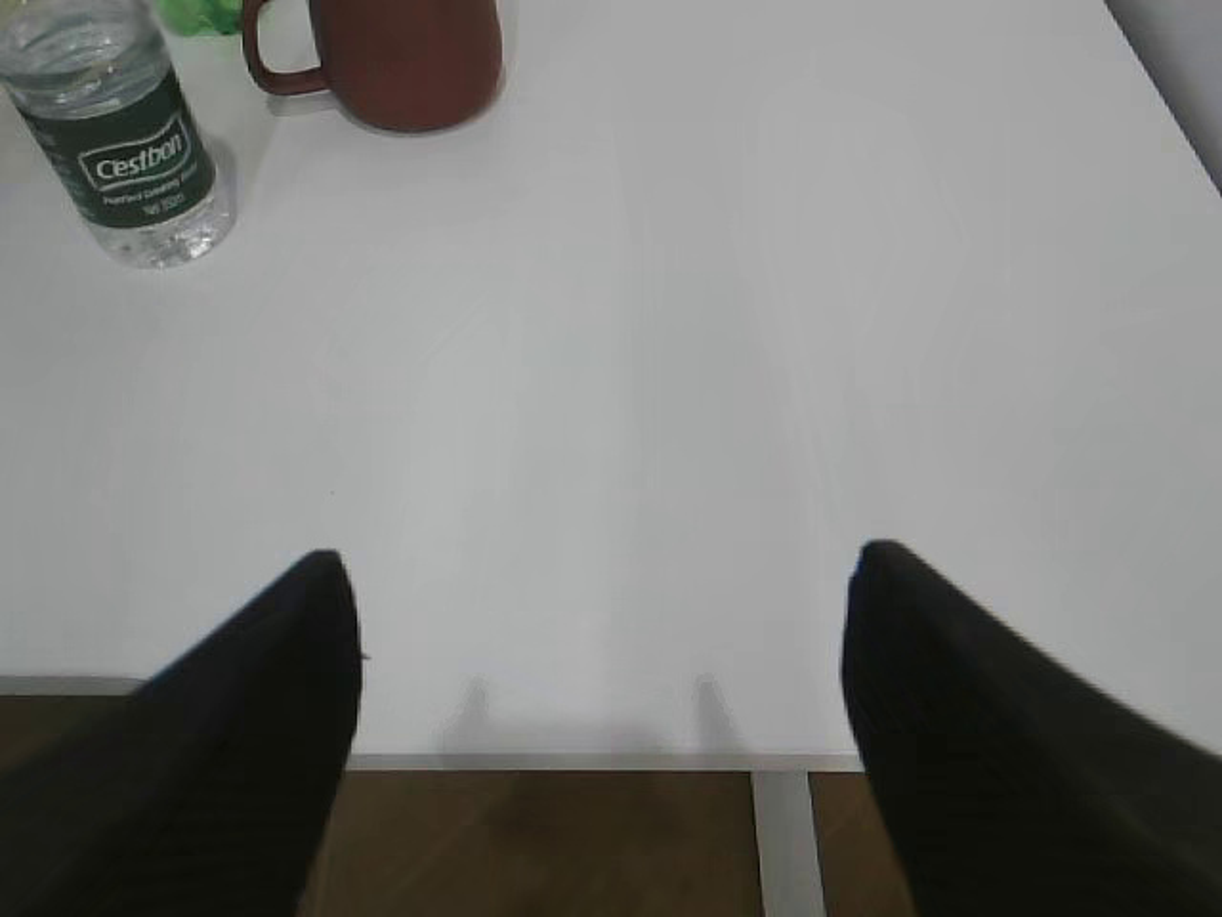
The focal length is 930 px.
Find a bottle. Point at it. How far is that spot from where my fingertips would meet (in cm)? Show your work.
Where the fingertips would meet: at (606, 620), depth: about 12.1 cm
Bottle: at (86, 75), depth: about 33.9 cm
Ahead = object depth - fingertip depth = 33.9 - 12.1 = 21.8 cm
Right of the fingertips: about -18.8 cm
Down from the fingertips: about -15.0 cm
Distance = sqrt(ahead^2 + right^2 + down^2) = sqrt(21.8^2 + (-18.8)^2 + (-15.0)^2) = 32.5 cm
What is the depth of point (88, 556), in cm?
33.2
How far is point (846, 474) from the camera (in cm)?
34.7
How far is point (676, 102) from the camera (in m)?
0.476
